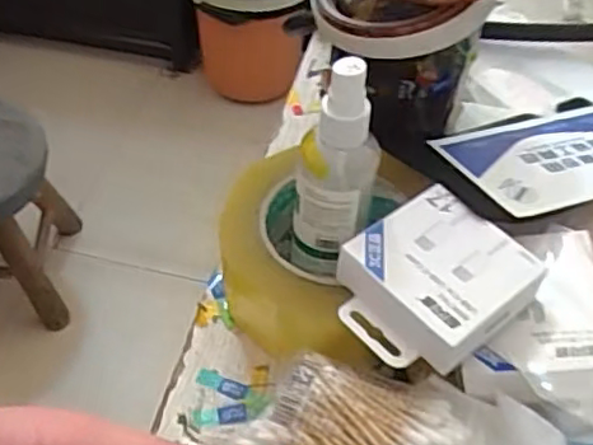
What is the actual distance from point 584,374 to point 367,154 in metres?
0.139

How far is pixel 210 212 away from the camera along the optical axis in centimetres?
142.0

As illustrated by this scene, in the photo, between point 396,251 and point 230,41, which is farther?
point 230,41

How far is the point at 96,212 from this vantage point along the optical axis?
147.8 centimetres

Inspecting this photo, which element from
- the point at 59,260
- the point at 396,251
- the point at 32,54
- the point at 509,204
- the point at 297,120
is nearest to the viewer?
the point at 396,251

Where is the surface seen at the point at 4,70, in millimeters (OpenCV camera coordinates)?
(-709, -369, 1767)

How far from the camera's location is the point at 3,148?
1.096m

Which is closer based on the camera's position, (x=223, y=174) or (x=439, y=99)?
(x=439, y=99)

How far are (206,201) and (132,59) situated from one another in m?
0.505

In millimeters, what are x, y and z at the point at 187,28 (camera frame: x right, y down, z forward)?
(-242, -432, 1624)

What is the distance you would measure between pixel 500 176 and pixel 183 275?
0.985m

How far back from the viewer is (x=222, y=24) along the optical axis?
1.452 metres

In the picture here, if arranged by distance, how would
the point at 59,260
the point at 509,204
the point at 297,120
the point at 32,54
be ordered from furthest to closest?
1. the point at 32,54
2. the point at 59,260
3. the point at 297,120
4. the point at 509,204

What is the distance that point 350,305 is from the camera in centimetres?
34.3

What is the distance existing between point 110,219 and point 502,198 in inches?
47.04

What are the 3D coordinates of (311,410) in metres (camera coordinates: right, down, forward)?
(0.007, 0.085, 0.333)

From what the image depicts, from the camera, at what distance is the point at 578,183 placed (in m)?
0.397

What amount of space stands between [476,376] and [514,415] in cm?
2.3

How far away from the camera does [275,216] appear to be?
407mm

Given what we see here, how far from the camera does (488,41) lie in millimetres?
530

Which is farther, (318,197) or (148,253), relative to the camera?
(148,253)

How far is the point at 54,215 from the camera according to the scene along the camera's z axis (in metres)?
1.341

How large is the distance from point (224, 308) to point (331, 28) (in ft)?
0.514
